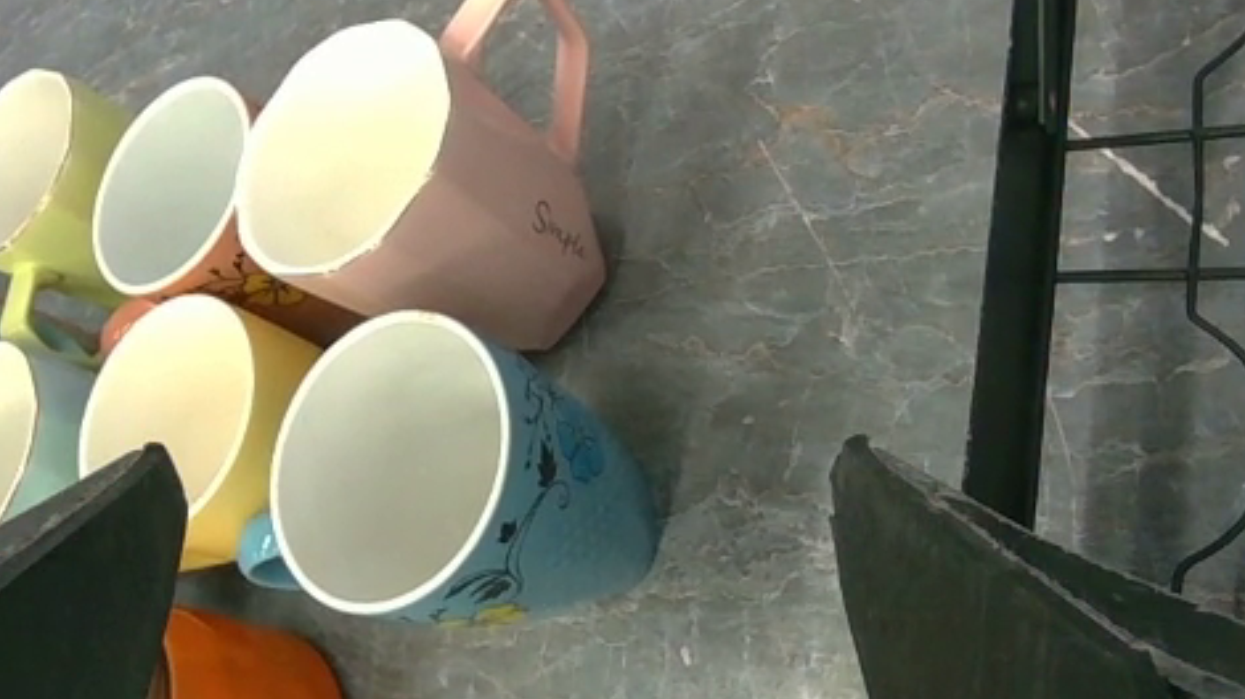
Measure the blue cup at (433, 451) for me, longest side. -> About 11.7 cm
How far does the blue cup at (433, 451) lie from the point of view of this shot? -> About 33.4 cm
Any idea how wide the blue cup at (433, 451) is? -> About 7.0 cm
